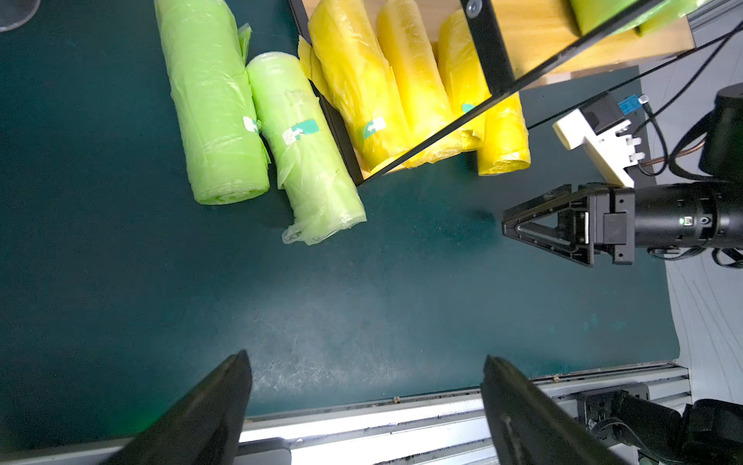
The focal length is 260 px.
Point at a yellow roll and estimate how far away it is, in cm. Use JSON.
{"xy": [401, 30], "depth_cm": 24.2}
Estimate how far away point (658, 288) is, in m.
0.524
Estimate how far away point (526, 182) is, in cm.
38.8
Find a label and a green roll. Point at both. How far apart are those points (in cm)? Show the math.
Label: pixel (305, 128), depth ≈ 19.8 cm
Green roll: pixel (313, 176), depth ≈ 19.7 cm
Offset in the image plane ≈ 3.5 cm
Depth offset = 19.8 - 19.7 = 0.1 cm
Total distance = √(offset in the image plane² + depth offset²) = √(3.5² + 0.1²) = 3.5 cm
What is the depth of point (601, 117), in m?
0.233
